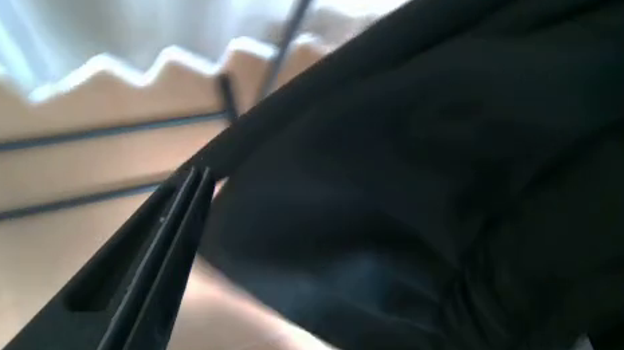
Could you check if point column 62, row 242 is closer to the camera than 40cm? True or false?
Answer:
False
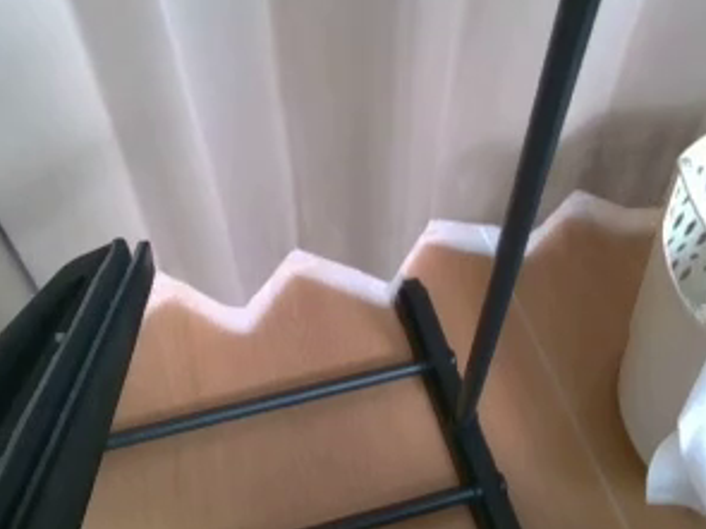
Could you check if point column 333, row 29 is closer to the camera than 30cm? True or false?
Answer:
False
